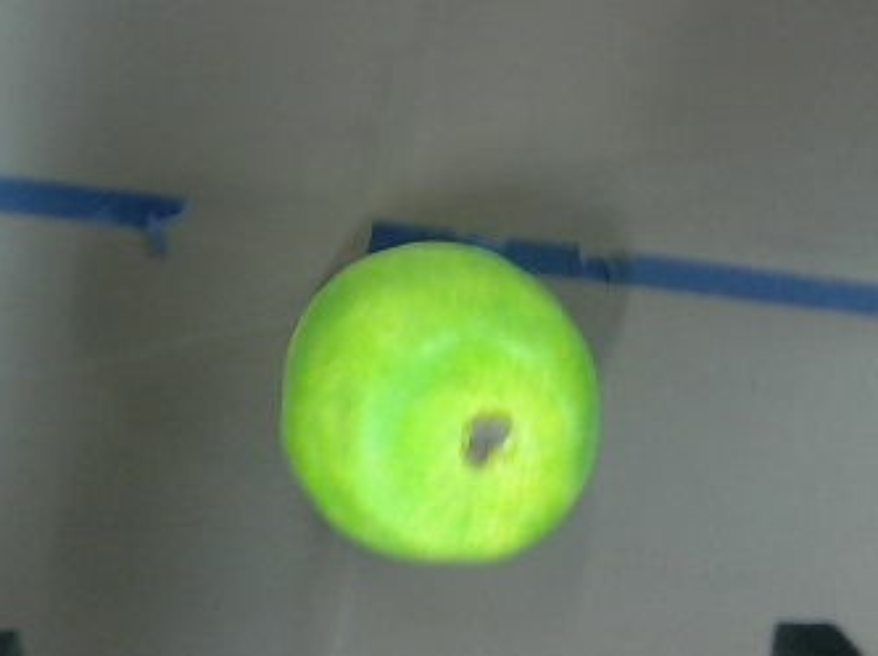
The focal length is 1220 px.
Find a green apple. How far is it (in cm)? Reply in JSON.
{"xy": [436, 383], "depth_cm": 27.8}
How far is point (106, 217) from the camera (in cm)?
32.6
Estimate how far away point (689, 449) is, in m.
0.354
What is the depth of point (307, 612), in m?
0.353
